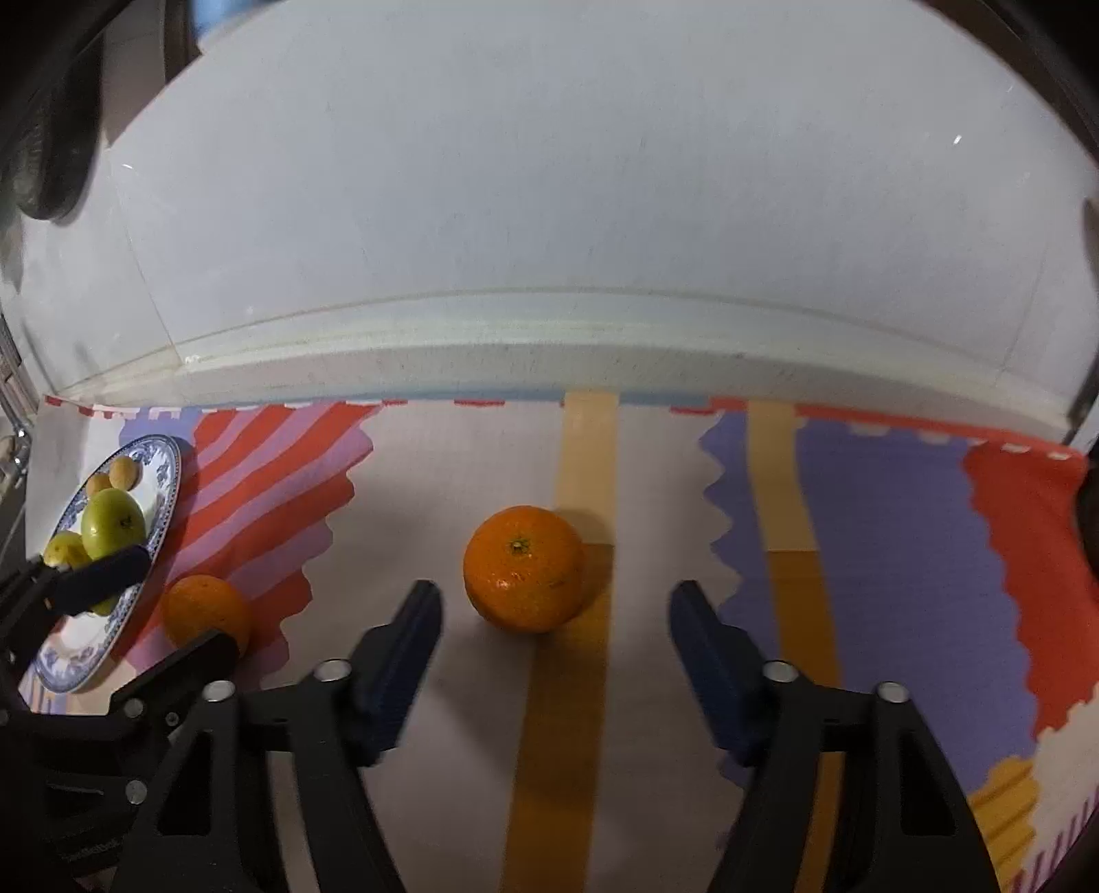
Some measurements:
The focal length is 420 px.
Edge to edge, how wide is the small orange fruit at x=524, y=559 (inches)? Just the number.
1.5
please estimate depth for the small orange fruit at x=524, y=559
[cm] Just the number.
12.2
